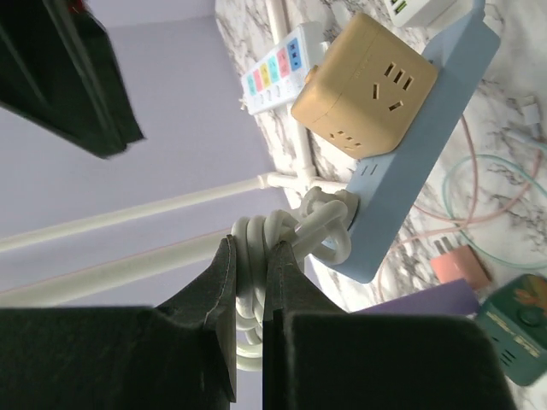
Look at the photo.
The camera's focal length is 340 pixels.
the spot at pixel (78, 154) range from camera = 70.9 centimeters.
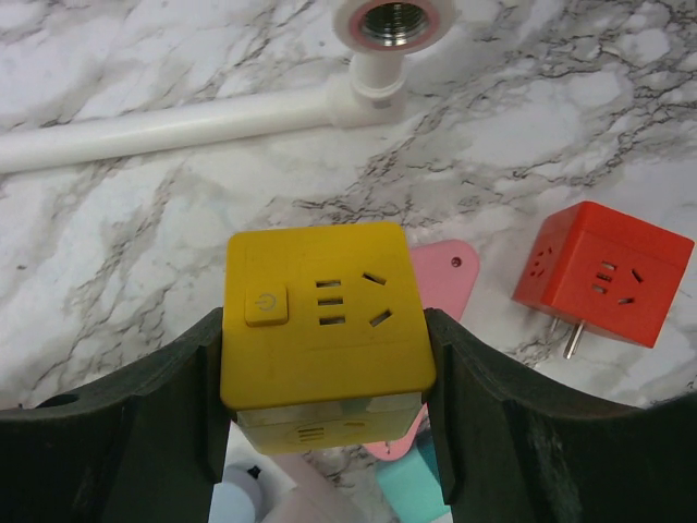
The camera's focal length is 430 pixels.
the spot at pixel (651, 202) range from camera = 26.9 centimeters.
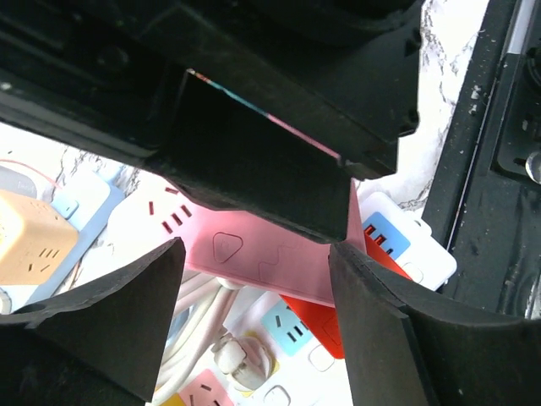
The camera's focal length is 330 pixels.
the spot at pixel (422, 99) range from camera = 29.0 centimeters.
